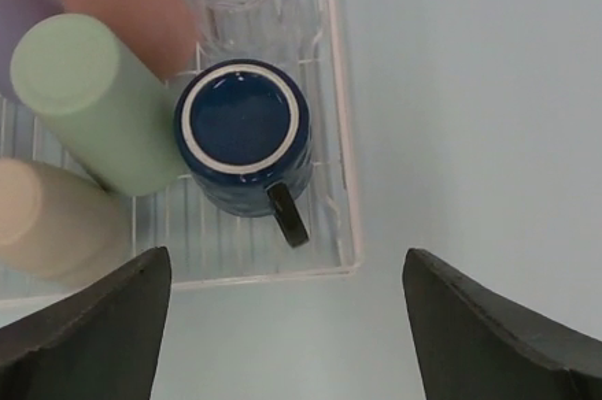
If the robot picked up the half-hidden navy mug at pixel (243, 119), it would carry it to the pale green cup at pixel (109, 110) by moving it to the left in the frame.
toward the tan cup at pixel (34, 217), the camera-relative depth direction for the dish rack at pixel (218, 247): closer
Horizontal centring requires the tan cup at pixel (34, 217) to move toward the right.
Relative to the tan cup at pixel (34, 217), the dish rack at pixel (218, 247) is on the right in the image.
